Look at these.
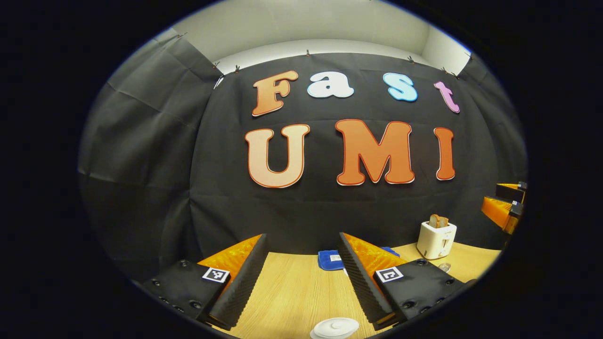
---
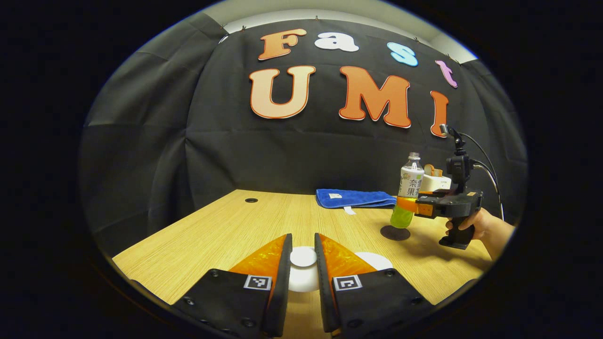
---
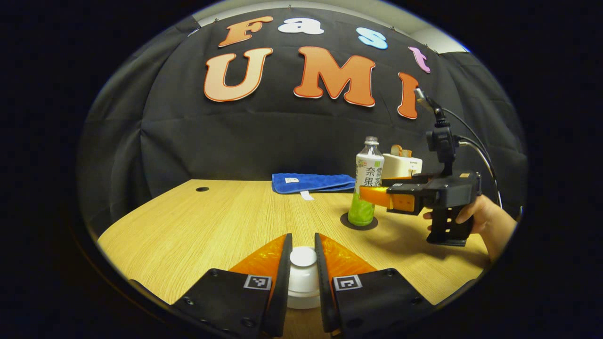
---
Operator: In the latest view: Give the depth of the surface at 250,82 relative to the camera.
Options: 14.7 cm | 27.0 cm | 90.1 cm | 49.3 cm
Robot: 49.3 cm
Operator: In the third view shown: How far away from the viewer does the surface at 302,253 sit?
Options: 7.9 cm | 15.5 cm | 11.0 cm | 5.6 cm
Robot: 11.0 cm
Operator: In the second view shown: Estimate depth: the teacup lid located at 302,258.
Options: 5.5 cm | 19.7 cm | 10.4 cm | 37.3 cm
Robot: 10.4 cm
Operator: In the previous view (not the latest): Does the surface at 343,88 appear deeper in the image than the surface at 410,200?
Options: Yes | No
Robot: Yes
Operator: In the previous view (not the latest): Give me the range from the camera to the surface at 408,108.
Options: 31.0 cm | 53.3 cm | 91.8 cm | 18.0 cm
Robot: 53.3 cm
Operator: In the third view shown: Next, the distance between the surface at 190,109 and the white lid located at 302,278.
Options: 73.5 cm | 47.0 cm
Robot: 73.5 cm
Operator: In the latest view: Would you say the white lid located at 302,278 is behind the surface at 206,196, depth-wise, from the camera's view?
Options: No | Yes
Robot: No
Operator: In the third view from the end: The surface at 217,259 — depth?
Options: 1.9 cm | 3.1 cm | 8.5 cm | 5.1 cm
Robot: 8.5 cm
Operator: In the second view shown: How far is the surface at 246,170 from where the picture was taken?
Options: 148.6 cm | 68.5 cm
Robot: 68.5 cm
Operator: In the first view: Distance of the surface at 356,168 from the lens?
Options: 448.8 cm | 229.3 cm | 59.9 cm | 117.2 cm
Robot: 59.9 cm
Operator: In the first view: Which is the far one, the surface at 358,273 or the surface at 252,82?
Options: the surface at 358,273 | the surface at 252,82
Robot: the surface at 252,82
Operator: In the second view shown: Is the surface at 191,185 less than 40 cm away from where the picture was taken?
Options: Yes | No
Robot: No
